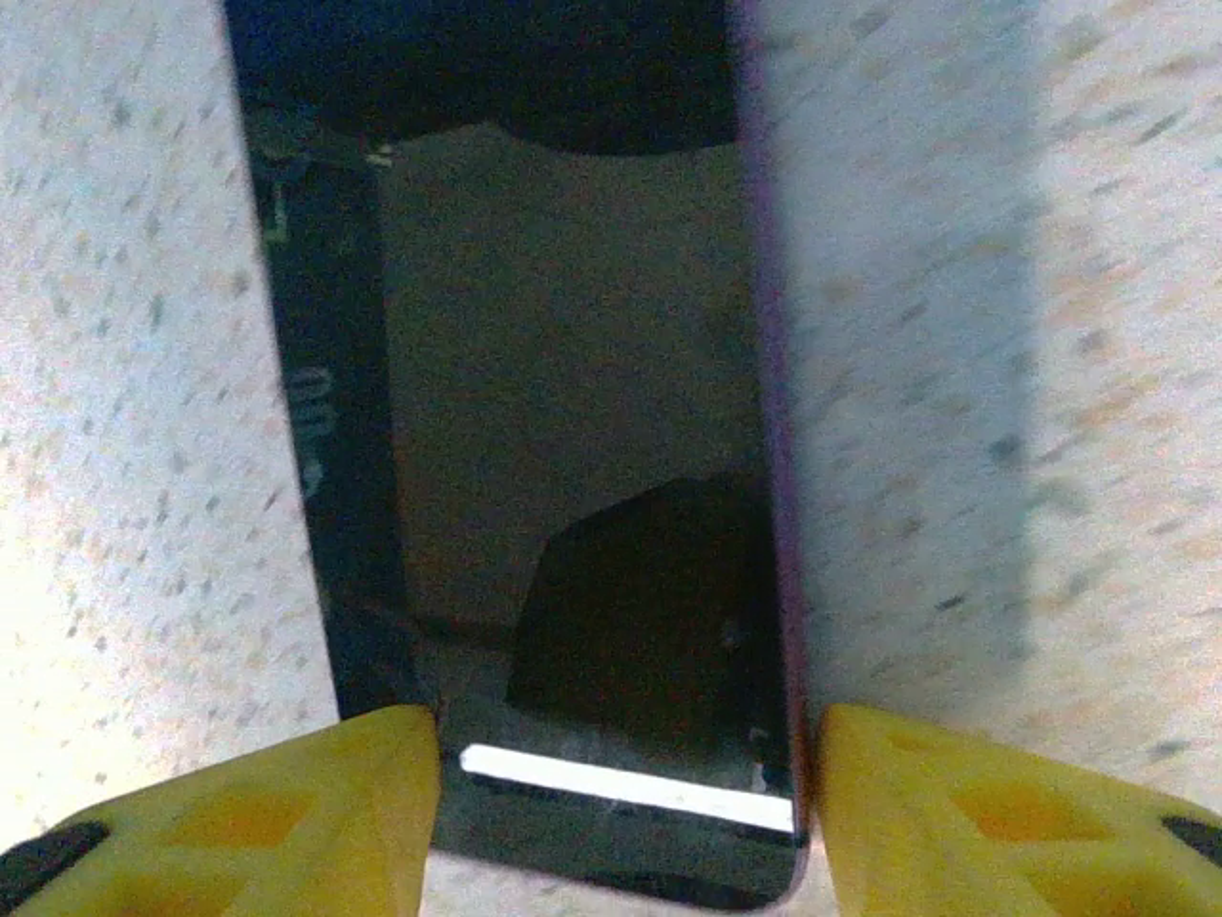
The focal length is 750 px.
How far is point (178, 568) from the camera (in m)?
0.136
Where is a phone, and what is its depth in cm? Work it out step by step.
Position in the image: (527, 335)
Endpoints: (503, 117), (573, 880)
Size in the image = √((573 - 503)² + (880 - 117)²) = 766 px
Physical size ≈ 10.8 cm
Distance = focal length × physical size / size in the image = 750 × 10.8 / 766 = 10.6 cm
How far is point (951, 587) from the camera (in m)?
0.087
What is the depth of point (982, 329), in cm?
8.1
